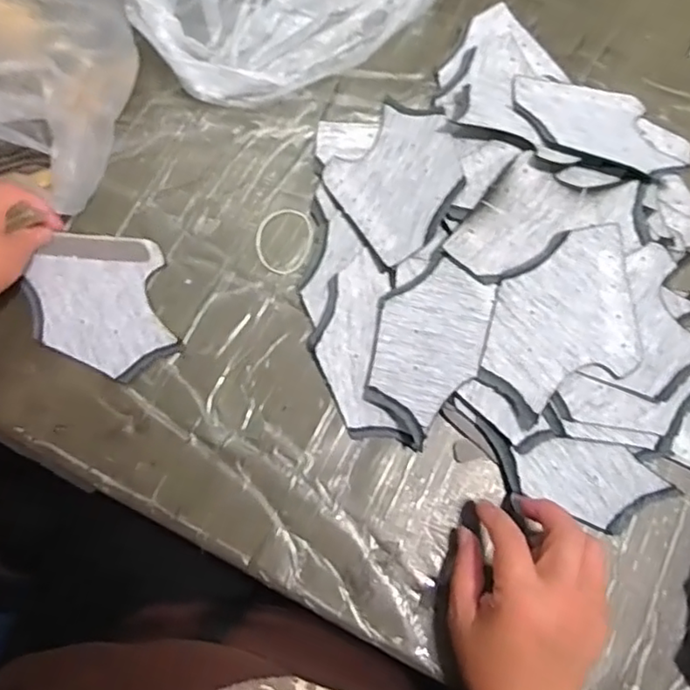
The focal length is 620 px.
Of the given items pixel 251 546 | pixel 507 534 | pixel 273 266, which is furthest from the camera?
pixel 273 266

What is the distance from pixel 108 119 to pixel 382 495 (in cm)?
35.1

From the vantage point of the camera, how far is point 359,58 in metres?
0.508

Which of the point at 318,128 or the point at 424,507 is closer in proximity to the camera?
the point at 424,507

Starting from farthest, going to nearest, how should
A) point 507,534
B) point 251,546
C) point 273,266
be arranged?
point 273,266, point 251,546, point 507,534

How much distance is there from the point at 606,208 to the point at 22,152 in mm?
443

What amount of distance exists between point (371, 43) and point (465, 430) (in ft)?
1.060

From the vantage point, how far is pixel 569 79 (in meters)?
0.515

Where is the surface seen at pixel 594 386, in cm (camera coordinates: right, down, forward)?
(17.7, 2.9, 44.0)

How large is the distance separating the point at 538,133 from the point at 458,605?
34.1 centimetres

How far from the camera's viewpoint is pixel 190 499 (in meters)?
0.435

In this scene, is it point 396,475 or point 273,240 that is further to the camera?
point 273,240

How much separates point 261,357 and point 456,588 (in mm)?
209

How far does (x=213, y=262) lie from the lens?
48.3 cm

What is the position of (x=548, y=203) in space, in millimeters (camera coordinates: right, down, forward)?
(149, -103, 455)

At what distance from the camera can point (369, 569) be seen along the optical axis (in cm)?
42.3

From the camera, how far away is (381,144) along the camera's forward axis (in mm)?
499

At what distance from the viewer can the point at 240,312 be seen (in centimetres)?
47.2

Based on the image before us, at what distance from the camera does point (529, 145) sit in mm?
466

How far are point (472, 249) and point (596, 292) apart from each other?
92 millimetres

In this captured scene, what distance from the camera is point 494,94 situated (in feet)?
1.618

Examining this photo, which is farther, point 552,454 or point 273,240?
point 273,240

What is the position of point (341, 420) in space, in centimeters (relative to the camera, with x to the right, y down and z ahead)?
(-0.2, 5.5, 44.8)
